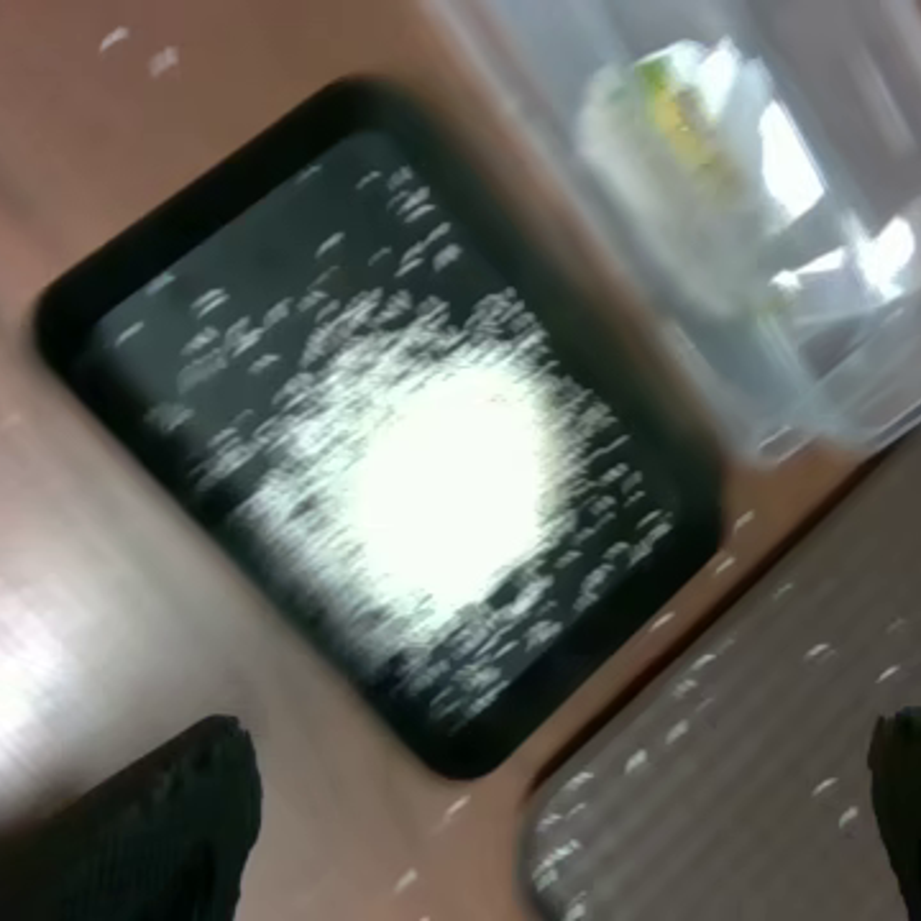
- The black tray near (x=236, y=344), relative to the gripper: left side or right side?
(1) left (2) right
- 1
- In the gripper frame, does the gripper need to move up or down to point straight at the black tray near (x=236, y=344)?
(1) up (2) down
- 2
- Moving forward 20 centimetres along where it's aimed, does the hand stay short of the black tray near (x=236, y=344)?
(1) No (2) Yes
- 2
